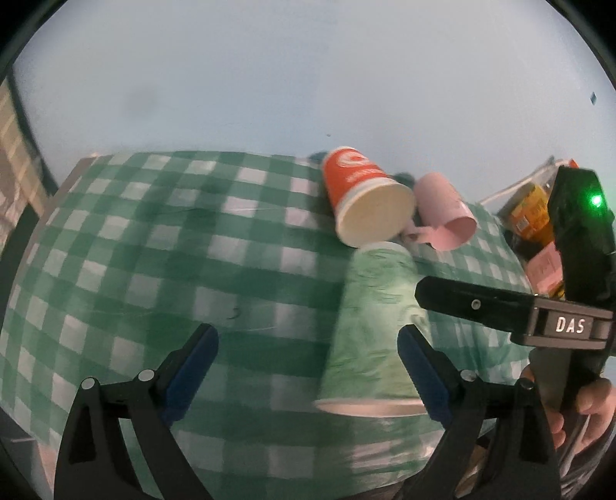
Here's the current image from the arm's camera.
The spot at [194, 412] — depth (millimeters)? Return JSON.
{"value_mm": 133}
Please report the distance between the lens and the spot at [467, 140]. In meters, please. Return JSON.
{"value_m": 0.289}
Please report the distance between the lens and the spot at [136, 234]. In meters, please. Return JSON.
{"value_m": 0.195}
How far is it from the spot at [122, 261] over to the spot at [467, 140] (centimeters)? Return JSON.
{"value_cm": 50.0}
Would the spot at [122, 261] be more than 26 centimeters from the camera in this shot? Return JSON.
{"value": false}
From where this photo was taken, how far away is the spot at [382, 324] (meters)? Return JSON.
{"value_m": 0.143}
